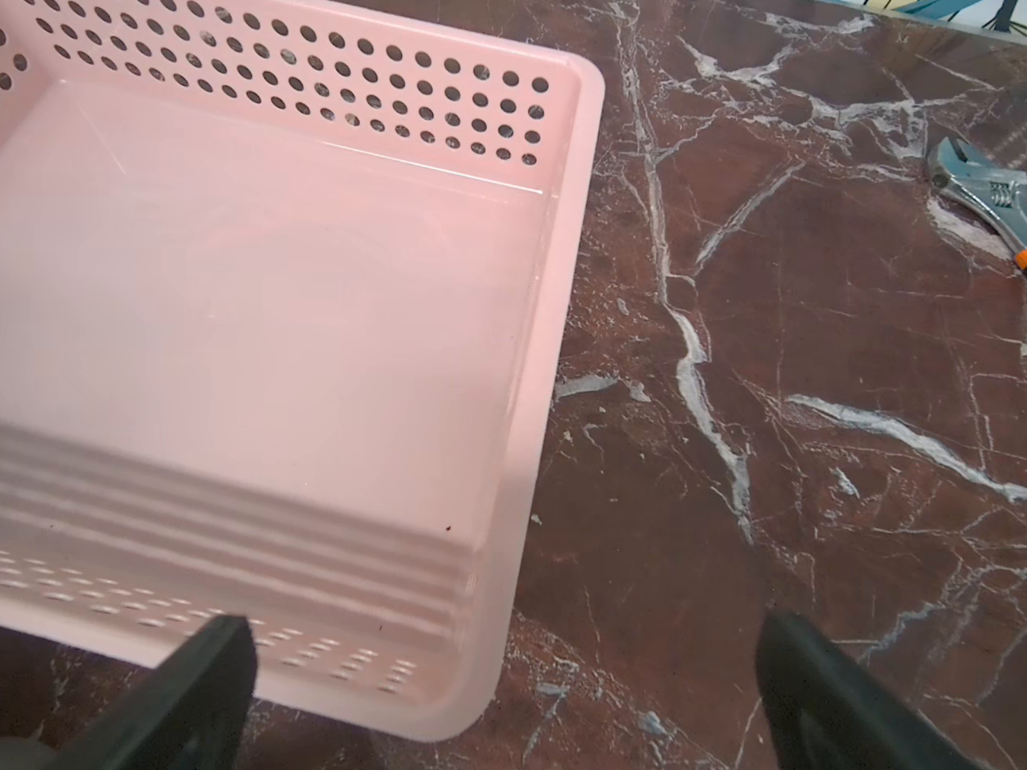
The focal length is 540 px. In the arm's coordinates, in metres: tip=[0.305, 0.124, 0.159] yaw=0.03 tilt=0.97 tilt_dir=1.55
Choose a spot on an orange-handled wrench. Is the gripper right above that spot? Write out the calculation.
Orange-handled wrench: at (970, 179)
Going straight down, the gripper lands at: (488, 646)
Offset right in the picture ≈ 0.300 m
Offset up in the picture ≈ 0.242 m
Picture right, in the arm's axes = (cos(yaw), sin(yaw)) = (cos(0.03), sin(0.03)) = (1.000, 0.030)
Picture up, in the arm's axes = (-sin(yaw), cos(yaw)) = (-0.030, 1.000)
Move = offset right · picture right + offset up · picture up = 0.300 · (1.000, 0.030) + 0.242 · (-0.030, 1.000) = (0.293, 0.251) m
Goal = tip + move = (0.305, 0.124) + (0.293, 0.251) = (0.598, 0.375) m
Distance to move = √(0.293² + 0.251²) = 0.386 m
Lined up (within 0.02 m)? 0.386 ≥ 0.02, so no
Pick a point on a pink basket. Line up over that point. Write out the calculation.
Pink basket: at (164, 291)
Going straight down, the gripper lands at: (488, 646)
Offset right in the picture ≈ -0.167 m
Offset up in the picture ≈ 0.150 m
Picture right, in the arm's axes = (cos(yaw), sin(yaw)) = (cos(0.03), sin(0.03)) = (1.000, 0.030)
Picture up, in the arm's axes = (-sin(yaw), cos(yaw)) = (-0.030, 1.000)
Move = offset right · picture right + offset up · picture up = -0.167 · (1.000, 0.030) + 0.150 · (-0.030, 1.000) = (-0.172, 0.145) m
Goal = tip + move = (0.305, 0.124) + (-0.172, 0.145) = (0.133, 0.269) m
Distance to move = √((-0.172)² + 0.145²) = 0.225 m
Lined up to begin with (within 0.02 m)? 0.225 ≥ 0.02, so no
